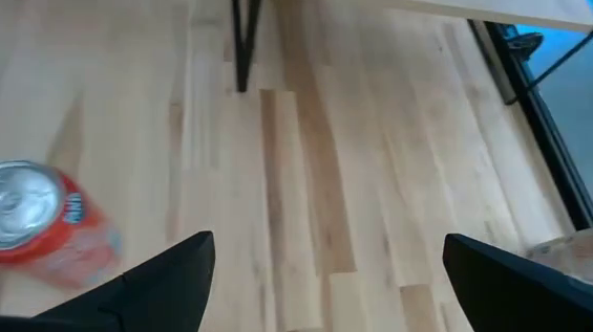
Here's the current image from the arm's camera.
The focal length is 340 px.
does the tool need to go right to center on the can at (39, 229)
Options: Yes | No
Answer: No
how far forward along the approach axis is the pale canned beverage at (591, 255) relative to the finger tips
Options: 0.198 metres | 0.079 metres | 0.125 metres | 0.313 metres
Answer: 0.198 metres
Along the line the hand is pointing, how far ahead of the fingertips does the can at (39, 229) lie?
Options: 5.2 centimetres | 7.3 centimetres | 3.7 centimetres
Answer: 7.3 centimetres
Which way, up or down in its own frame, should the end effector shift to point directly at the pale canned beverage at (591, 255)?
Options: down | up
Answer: down
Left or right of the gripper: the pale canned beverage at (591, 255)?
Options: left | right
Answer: right
